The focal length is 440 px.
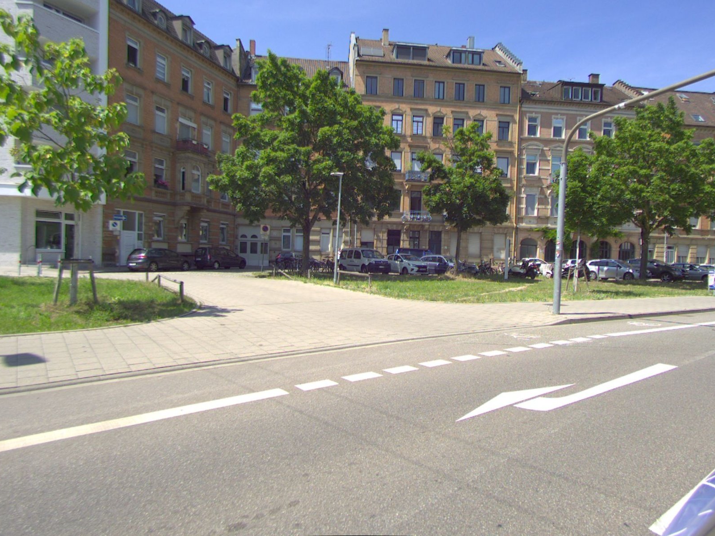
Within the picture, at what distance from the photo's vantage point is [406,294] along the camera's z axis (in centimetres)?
1526

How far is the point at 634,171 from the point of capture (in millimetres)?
24374

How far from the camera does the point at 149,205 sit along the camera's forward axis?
31.0 meters

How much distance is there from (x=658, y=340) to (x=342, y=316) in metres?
6.60

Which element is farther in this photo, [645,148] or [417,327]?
[645,148]

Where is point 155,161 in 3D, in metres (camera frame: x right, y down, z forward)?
(-14.44, -7.35, 31.81)

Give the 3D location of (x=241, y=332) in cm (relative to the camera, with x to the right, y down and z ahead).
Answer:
(-217, 116, 834)

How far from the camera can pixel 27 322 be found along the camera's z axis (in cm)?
814

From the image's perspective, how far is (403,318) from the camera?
1062cm

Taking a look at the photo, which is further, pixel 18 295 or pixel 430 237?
pixel 430 237

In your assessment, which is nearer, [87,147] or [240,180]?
[87,147]

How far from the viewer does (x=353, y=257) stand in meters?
29.0

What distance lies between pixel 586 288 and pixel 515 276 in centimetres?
641

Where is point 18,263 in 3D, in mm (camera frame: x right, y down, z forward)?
(-18715, -241, 24622)

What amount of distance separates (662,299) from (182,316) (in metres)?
17.9

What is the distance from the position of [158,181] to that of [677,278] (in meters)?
36.7

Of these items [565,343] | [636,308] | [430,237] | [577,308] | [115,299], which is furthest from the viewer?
[430,237]

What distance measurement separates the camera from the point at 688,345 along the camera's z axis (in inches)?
327

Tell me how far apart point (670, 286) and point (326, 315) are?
22.7 m

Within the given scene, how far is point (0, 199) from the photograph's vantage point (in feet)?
80.3

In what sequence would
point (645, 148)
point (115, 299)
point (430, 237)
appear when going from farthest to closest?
point (430, 237), point (645, 148), point (115, 299)

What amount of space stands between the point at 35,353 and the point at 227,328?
121 inches

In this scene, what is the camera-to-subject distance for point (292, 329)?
8756mm
